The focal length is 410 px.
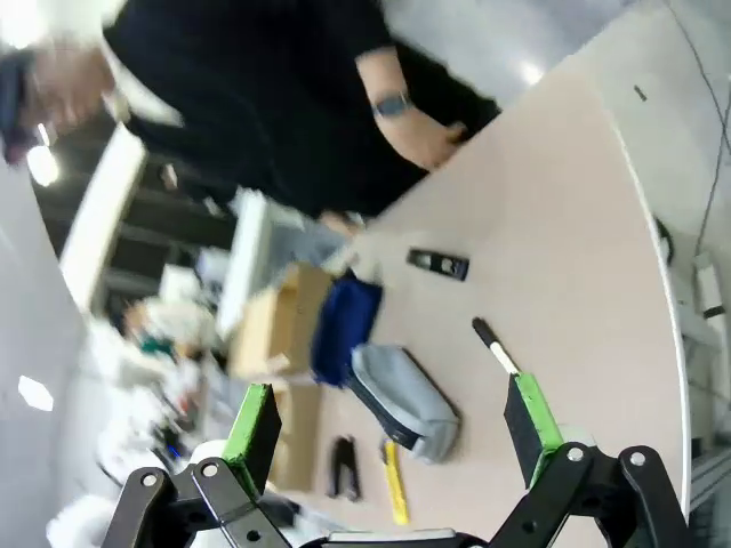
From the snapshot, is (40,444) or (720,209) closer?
(720,209)

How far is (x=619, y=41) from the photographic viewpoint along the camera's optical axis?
1247 millimetres

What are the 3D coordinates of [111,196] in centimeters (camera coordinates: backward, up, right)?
(-476.2, 114.9, -339.9)

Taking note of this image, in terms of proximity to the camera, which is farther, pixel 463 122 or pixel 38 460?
pixel 38 460

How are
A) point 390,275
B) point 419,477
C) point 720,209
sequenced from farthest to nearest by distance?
point 720,209
point 390,275
point 419,477

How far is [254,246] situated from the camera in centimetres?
224.1

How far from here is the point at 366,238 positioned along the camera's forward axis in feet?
2.85

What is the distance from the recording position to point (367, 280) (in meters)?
0.82

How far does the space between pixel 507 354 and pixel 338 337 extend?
0.36 metres

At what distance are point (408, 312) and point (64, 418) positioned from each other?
220.45 inches

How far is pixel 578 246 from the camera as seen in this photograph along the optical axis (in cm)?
39.7

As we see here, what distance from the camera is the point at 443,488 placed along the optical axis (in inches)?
19.00

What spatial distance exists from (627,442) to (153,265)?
623.1 centimetres

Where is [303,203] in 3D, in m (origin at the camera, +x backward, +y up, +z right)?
(-0.823, 0.159, -0.126)

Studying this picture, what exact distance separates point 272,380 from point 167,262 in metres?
5.22

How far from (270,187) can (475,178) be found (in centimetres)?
41.3

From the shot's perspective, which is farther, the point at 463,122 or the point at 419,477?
the point at 463,122

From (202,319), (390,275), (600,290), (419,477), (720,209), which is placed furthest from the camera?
(202,319)

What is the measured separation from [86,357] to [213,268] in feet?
7.44

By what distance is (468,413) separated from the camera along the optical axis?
0.48 m

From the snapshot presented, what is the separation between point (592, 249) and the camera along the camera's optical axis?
1.251ft

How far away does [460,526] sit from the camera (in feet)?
1.42

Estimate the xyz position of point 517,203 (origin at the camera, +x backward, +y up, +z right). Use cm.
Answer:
(-49.3, 9.9, 19.2)
